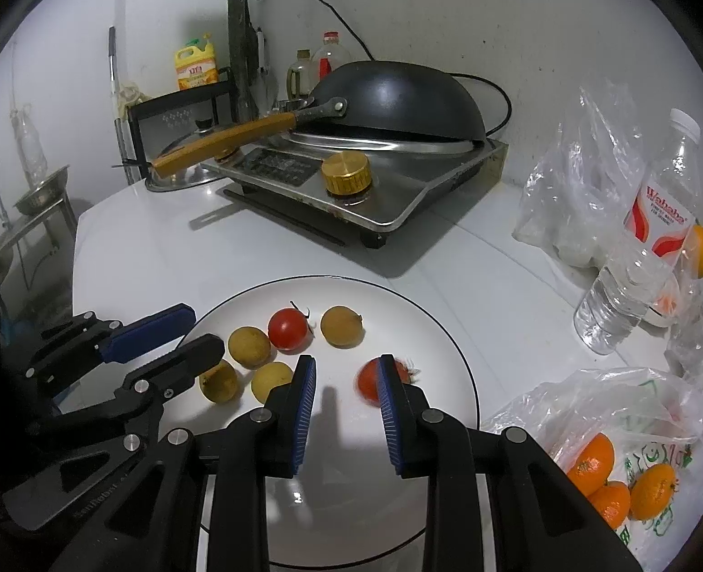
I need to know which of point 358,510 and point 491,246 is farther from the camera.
I think point 491,246.

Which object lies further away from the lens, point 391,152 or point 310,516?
The more distant is point 391,152.

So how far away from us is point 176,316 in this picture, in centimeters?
I'd say 13.0 cm.

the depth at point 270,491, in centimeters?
11.1 cm or so.

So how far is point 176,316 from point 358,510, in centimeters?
About 14.0 cm apart.

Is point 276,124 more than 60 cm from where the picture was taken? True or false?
false

